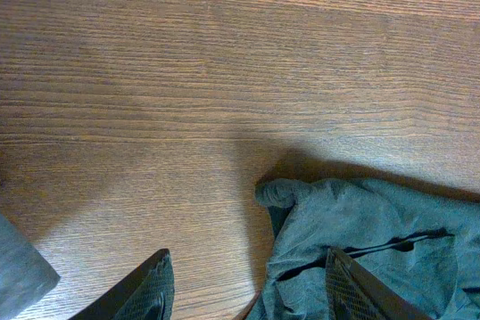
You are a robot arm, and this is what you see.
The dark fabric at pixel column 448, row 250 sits eleven inches from the gripper's fingertips.
